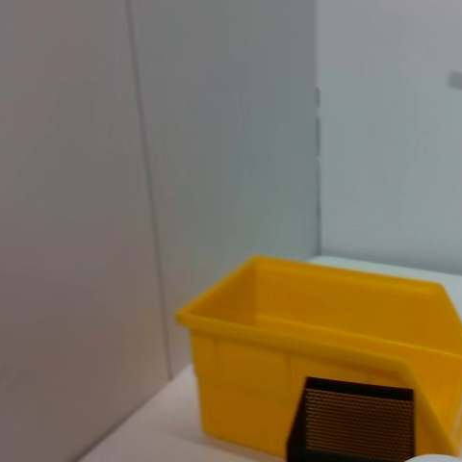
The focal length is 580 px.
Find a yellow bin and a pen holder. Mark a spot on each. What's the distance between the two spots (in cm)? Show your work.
Yellow bin: pixel (329, 366), depth ≈ 41.8 cm
Pen holder: pixel (358, 423), depth ≈ 39.1 cm
Gap in the image plane ≈ 3.6 cm
Depth gap = 41.8 − 39.1 = 2.7 cm
Straight-line distance = √(gap in the image plane² + depth gap²) = √(3.6² + 2.7²) = 4.5 cm
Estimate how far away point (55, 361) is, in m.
0.447
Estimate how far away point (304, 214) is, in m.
0.865
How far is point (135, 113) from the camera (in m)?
0.498
